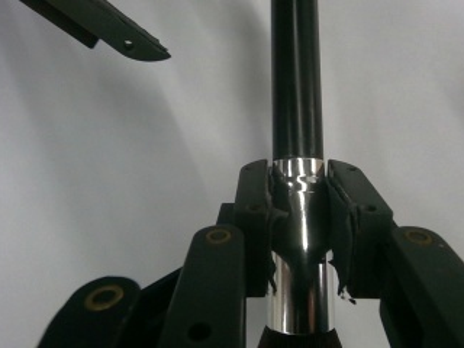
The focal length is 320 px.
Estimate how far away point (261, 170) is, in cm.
10.0
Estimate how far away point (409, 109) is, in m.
0.157
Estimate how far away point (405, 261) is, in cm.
6.5
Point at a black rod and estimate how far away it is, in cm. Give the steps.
Location: (296, 70)
Endpoints: (273, 80), (320, 79)
Size in the image = √((320 - 273)² + (80 - 79)²) = 47 px
True size ≈ 1.4 cm
Distance = focal length · true size / size in the image = 320 · 1.4 / 47 = 9.5 cm
